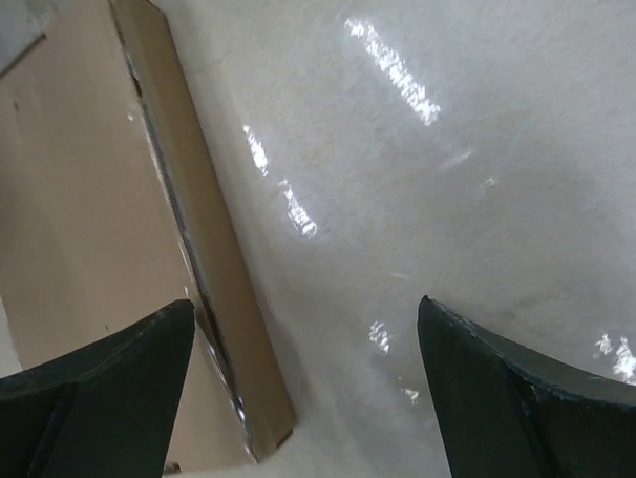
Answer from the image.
the box at (x=101, y=204) forward separation from the fingertips along the gripper's axis:
4.6cm
L/R of the box at (x=101, y=204) w.r.t. gripper:
Left
